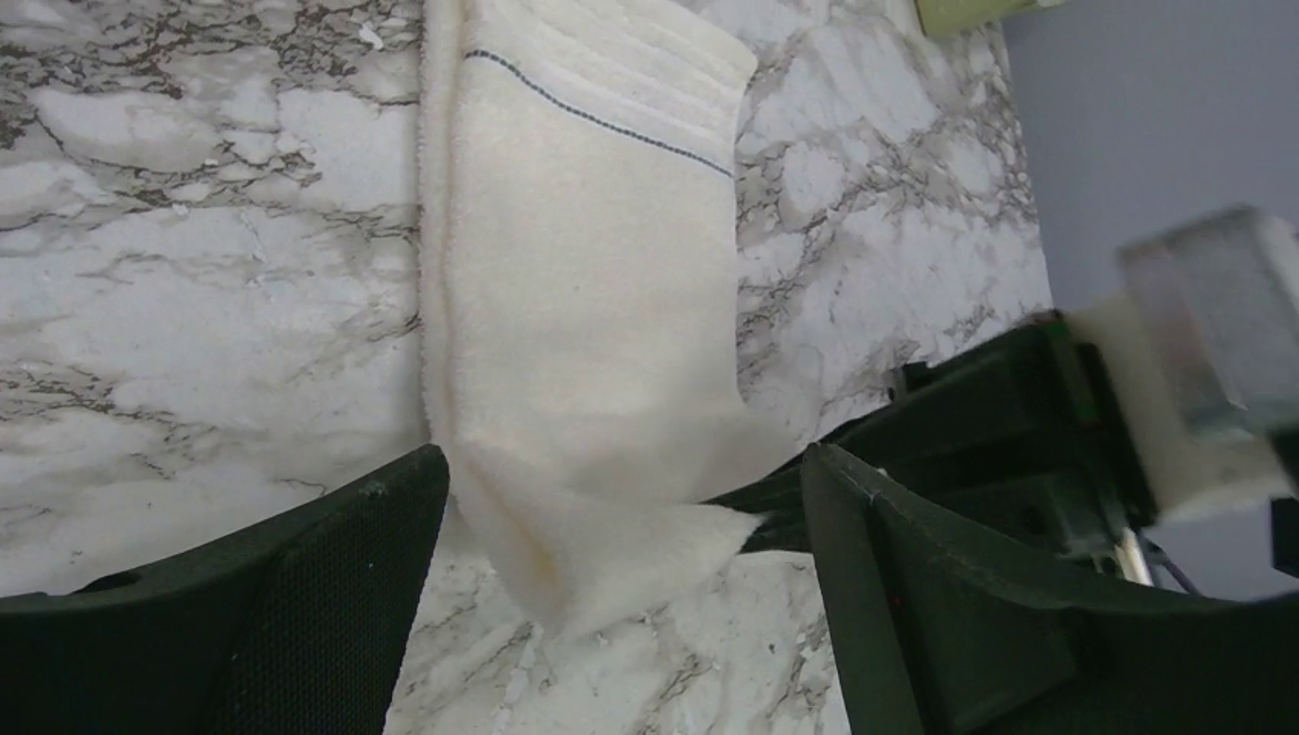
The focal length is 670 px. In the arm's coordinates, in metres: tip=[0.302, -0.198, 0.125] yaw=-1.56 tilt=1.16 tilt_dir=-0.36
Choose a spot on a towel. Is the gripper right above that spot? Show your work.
Towel: at (598, 429)
Where the gripper would land: (420, 464)
Offset right in the image ≈ 0.066 m
Offset up in the image ≈ 0.014 m
Image right, in the arm's axes = (cos(yaw), sin(yaw)) = (cos(-1.56), sin(-1.56)) = (0.011, -1.000)
Image up, in the arm's axes = (-sin(yaw), cos(yaw)) = (1.000, 0.011)
Move = offset right × image right + offset up × image up = 0.066 × (0.011, -1.000) + 0.014 × (1.000, 0.011) = (0.015, -0.066) m
Target = tip + move = (0.302, -0.198) + (0.015, -0.066) = (0.317, -0.264) m
Distance to move = √(0.015² + (-0.066)²) = 0.068 m
Lined up (within 0.02 m)? 0.068 ≥ 0.02, so no
